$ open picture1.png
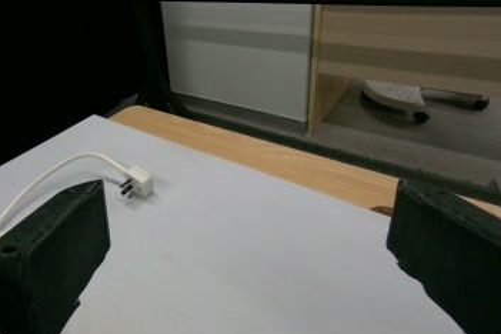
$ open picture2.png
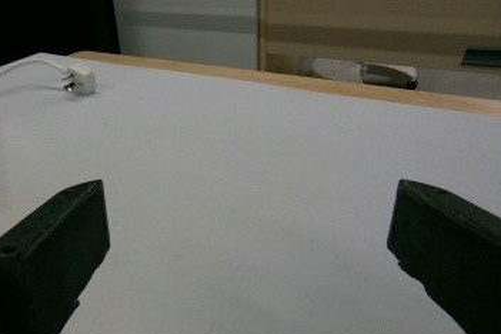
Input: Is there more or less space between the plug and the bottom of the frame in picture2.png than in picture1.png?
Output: more
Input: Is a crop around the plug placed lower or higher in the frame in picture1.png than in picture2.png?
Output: lower
